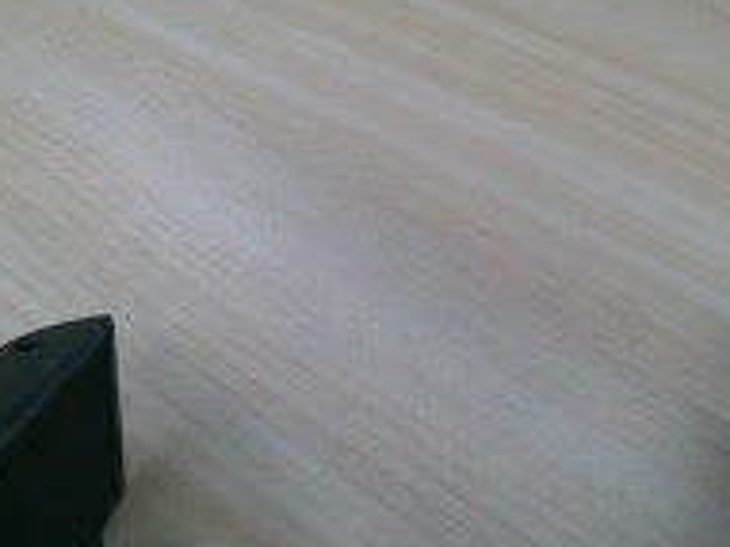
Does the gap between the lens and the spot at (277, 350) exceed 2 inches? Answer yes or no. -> Yes.
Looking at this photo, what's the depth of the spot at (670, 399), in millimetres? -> Maybe 109 millimetres.
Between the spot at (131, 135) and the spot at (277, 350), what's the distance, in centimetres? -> They're about 4.4 centimetres apart.
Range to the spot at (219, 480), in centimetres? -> About 10.4 centimetres from the camera.
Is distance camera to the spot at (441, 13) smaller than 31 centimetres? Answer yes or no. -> Yes.
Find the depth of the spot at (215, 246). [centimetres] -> I'd say 12.1 centimetres.
